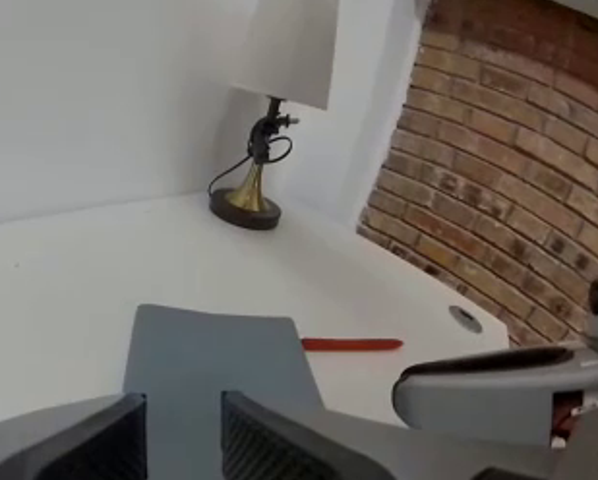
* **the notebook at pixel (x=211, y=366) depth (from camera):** 8.4 inches
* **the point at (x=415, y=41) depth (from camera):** 30.3 inches
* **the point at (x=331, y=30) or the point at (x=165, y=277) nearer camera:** The point at (x=165, y=277)
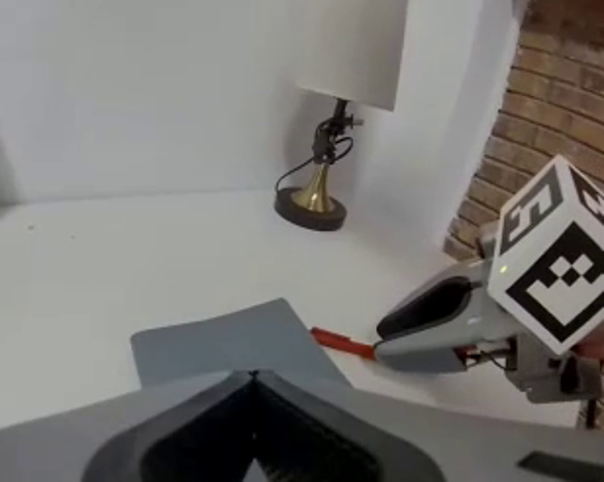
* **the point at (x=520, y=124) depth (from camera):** 25.8 inches
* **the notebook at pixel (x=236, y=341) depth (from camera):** 9.8 inches
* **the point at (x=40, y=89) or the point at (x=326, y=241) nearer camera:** The point at (x=40, y=89)
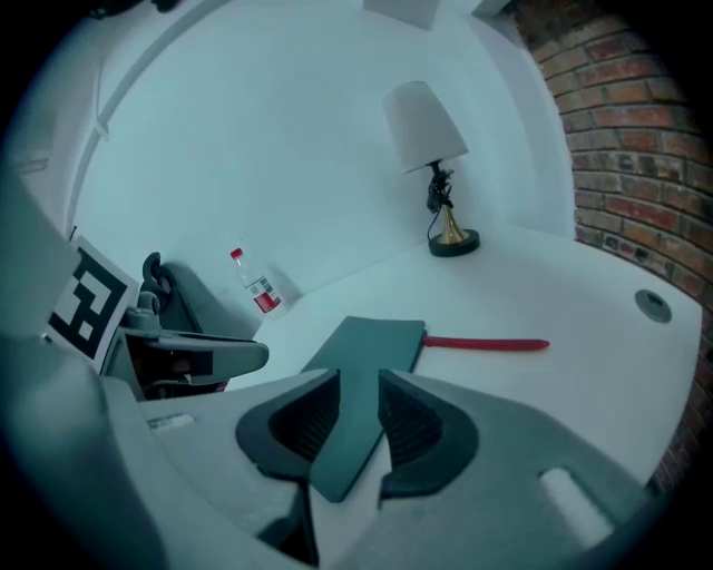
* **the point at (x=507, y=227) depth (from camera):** 14.5 inches
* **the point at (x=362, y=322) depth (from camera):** 11.3 inches
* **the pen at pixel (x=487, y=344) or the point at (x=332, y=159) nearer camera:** The pen at pixel (x=487, y=344)
